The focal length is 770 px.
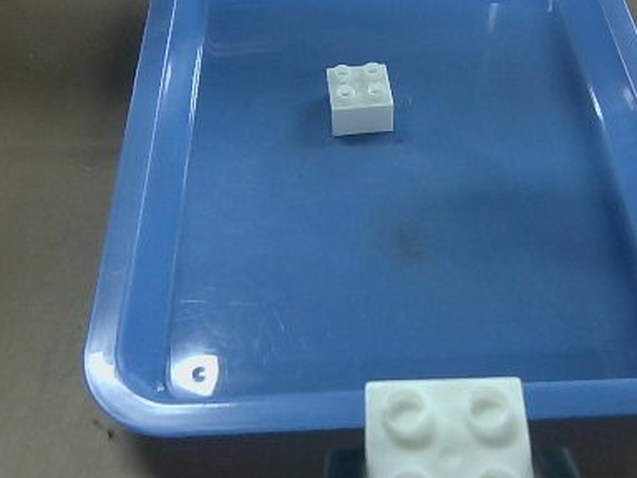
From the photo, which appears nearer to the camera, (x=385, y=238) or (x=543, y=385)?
(x=543, y=385)

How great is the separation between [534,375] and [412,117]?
0.159 m

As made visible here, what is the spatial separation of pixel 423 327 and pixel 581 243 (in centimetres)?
9.0

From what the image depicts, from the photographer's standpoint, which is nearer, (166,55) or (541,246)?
(541,246)

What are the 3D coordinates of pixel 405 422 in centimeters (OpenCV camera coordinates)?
(1.7, 3.6, 15.0)

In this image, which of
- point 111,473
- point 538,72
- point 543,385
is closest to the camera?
point 543,385

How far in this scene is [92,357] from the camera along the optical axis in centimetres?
29.6

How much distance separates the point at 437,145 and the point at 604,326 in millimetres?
127

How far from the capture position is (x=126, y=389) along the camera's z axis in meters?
0.287

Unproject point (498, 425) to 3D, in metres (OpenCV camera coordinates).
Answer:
(0.034, 0.036, 0.146)

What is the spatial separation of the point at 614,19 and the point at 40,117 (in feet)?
1.031

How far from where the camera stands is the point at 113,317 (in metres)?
0.308

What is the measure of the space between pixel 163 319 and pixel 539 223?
17.9cm

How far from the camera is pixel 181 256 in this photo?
36.1cm

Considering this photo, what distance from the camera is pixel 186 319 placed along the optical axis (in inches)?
13.45

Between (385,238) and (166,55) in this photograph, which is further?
(166,55)

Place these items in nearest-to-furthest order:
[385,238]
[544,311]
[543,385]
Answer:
[543,385] < [544,311] < [385,238]

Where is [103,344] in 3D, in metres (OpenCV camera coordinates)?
(-0.080, 0.039, 0.299)

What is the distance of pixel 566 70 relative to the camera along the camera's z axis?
16.91 inches

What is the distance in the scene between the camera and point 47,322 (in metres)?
0.345

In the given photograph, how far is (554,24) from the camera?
454mm

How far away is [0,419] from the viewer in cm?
32.0

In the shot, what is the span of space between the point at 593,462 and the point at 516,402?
0.171 m
